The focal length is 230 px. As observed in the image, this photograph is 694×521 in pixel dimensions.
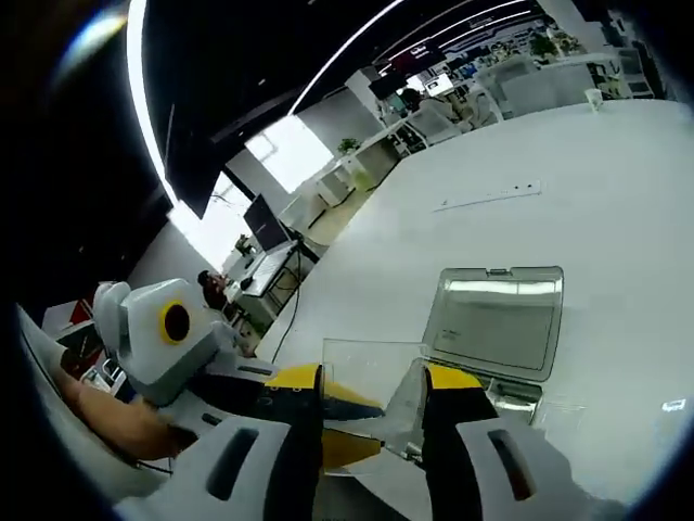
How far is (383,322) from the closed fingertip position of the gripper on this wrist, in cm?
29.2

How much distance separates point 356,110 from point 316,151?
1862mm

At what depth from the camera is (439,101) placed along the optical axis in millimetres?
1666

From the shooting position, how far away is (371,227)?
77.8 cm

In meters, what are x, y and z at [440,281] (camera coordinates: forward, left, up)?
(0.296, -0.102, -0.024)

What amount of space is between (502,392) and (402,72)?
3.076 meters

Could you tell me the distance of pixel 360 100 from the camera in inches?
184.75

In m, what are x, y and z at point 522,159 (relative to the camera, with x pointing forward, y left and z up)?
(0.461, -0.423, 0.282)

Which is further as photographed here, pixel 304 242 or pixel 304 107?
pixel 304 107

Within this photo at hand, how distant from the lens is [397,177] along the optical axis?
1.011 meters

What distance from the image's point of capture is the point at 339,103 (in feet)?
16.128

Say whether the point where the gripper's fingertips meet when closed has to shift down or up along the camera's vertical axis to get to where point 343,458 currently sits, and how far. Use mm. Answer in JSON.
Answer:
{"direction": "down", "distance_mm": 49}

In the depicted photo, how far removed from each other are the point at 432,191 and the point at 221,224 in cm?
389.1

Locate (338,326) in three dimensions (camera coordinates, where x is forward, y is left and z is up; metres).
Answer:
(0.495, 0.059, -0.140)

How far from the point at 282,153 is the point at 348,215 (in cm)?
228.1

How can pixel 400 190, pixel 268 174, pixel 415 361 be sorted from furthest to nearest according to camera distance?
pixel 268 174
pixel 400 190
pixel 415 361

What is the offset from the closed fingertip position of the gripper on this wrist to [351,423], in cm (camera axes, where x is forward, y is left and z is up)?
(-3.5, 1.8, -2.4)

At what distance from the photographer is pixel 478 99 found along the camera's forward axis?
69.64 inches

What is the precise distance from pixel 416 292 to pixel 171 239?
4259 mm

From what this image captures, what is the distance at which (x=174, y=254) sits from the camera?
2907 millimetres

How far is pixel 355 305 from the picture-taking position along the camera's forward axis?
514 millimetres

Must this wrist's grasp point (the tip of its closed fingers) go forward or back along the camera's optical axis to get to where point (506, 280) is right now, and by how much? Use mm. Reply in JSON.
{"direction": "forward", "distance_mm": 98}

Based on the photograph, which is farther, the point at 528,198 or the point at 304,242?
the point at 304,242

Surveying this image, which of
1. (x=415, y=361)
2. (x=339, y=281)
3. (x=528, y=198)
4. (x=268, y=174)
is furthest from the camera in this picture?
(x=268, y=174)

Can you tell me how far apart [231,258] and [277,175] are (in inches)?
104.44

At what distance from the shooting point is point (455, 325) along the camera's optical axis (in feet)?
0.845

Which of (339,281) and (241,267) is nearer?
(339,281)
